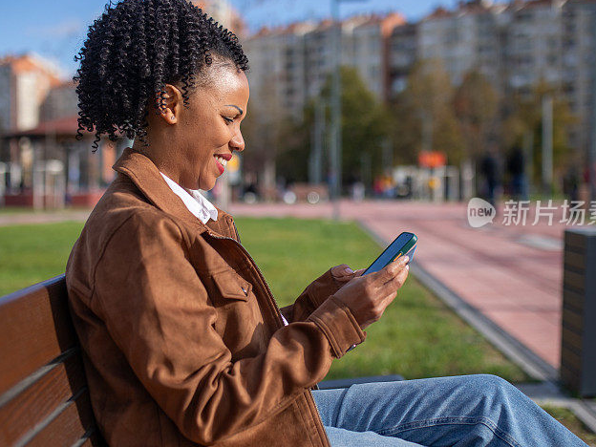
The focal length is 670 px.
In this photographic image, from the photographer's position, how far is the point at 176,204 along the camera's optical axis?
1.47 m

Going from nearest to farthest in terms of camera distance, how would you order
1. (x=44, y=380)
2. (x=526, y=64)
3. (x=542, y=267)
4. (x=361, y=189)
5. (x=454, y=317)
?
(x=44, y=380), (x=454, y=317), (x=542, y=267), (x=361, y=189), (x=526, y=64)

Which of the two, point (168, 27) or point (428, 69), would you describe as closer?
point (168, 27)

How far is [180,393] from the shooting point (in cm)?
123

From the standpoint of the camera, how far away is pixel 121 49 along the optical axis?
1.47 m

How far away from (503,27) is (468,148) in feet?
95.9

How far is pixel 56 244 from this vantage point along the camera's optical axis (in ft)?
39.4

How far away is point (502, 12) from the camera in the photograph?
247 ft

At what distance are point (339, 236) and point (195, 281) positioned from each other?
12.7 metres

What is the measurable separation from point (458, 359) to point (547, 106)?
3938 centimetres

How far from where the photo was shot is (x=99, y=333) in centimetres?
134

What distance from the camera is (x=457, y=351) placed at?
4.57m

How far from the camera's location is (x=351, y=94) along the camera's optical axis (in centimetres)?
5995

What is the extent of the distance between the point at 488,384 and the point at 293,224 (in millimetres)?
15978

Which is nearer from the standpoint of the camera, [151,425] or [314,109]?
[151,425]

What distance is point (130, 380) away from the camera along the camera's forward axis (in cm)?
133

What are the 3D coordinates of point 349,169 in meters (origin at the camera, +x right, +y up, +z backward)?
(4.76, 5.03, -62.21)

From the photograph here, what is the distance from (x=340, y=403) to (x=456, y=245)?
10.4 metres

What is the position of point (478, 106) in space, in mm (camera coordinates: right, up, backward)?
(14287, 9239, -52688)

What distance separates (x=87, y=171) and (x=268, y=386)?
70630 mm

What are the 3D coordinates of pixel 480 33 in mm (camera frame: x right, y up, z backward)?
(20999, 21771, -76495)

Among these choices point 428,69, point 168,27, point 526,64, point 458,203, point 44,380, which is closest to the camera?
point 44,380

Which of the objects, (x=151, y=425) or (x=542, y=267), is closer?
(x=151, y=425)
